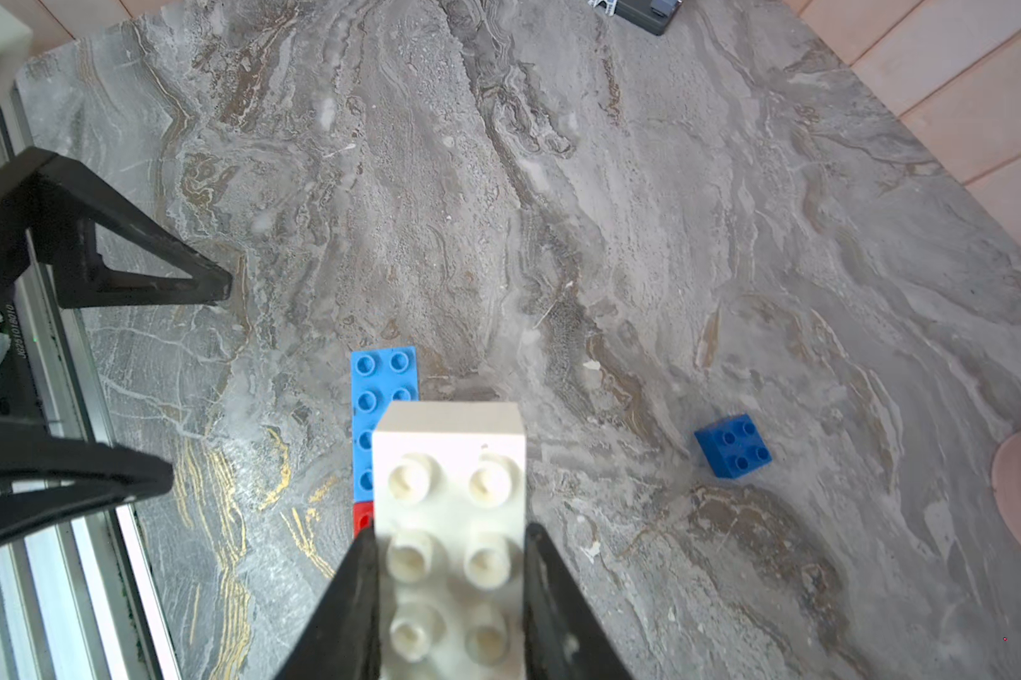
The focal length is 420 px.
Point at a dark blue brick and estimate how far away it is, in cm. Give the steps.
Position in the image: (736, 453)
Endpoints: (707, 459), (758, 434)
Size in pixels = sqrt((758 - 707)^2 + (459 - 434)^2) = 57 px
Physical size: about 3.7 cm
Distance = focal length * physical size / size in pixels = 420 * 3.7 / 57 = 27.3 cm
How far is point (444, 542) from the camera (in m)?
0.090
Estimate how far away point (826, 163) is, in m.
0.376
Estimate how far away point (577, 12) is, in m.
0.422
